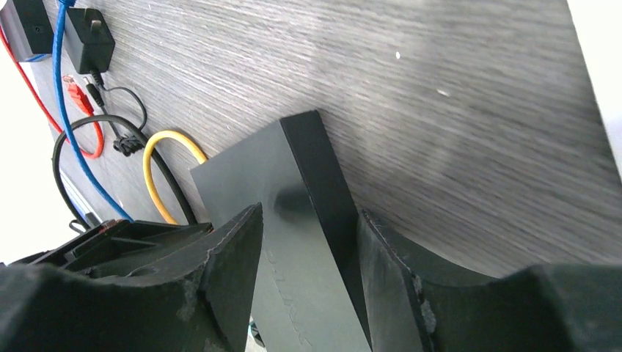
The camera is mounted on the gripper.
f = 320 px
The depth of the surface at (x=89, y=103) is 349 millimeters.
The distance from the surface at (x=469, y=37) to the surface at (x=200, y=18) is 154 millimeters.
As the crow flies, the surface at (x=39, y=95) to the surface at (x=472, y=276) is 740 millimeters.
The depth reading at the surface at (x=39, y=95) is 563 millimeters.
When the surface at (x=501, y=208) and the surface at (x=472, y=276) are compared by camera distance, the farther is the surface at (x=501, y=208).
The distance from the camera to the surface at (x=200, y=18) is 188 millimeters.
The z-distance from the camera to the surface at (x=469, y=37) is 100 millimeters.
